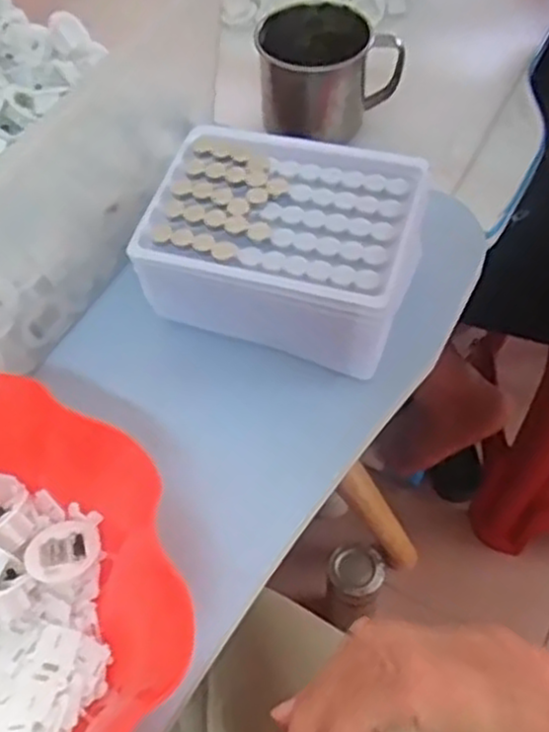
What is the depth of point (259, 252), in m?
0.372
